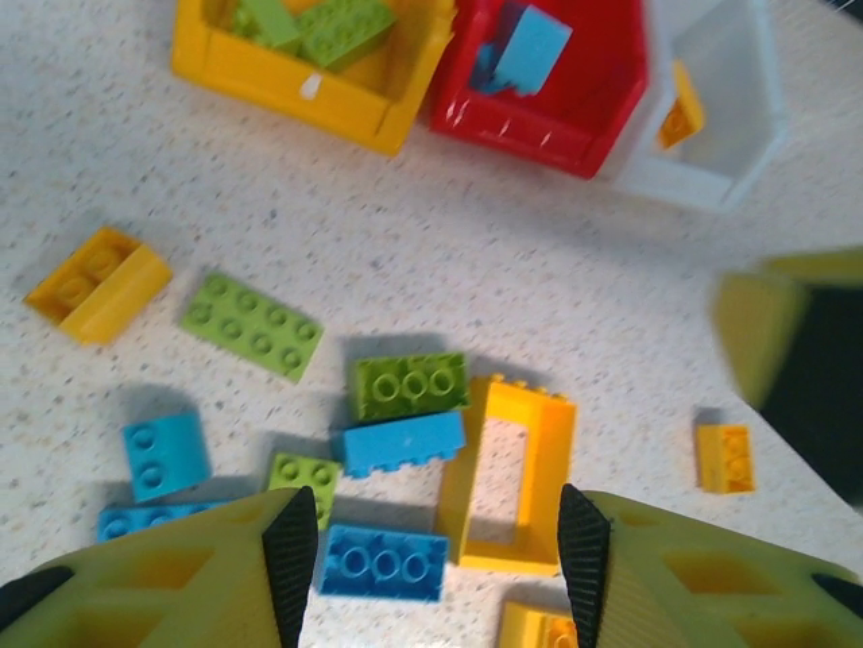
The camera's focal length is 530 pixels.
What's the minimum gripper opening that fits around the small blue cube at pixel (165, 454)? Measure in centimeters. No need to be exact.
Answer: 4 centimeters or so.
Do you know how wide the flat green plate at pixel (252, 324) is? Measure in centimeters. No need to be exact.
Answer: The flat green plate at pixel (252, 324): about 3 centimeters.
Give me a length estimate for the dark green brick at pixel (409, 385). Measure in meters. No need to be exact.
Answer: I'd put the dark green brick at pixel (409, 385) at 0.07 meters.
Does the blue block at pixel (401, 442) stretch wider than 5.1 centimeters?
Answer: Nope.
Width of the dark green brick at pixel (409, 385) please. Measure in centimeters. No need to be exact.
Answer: I'd say 3 centimeters.
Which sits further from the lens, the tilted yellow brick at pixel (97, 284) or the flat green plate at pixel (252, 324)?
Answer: Probably the flat green plate.
